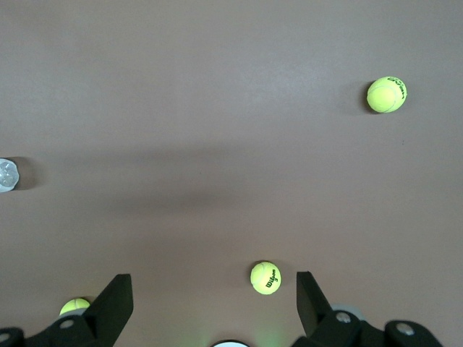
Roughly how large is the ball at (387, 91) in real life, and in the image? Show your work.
True size ≈ 6.4 cm
Edges: (387, 76), (387, 112)
Size in pixels = 112 - 76 = 36 px
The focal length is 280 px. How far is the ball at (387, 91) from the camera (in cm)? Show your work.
Distance from the camera = focal length · true size / size in pixels = 280 · 6.4 / 36 = 49.8 cm
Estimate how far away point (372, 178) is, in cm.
60.1
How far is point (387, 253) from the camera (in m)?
0.640
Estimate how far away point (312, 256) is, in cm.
64.7
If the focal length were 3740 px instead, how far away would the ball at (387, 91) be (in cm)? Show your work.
Distance from the camera = focal length · true size / size in pixels = 3740 · 6.4 / 36 = 664.9 cm
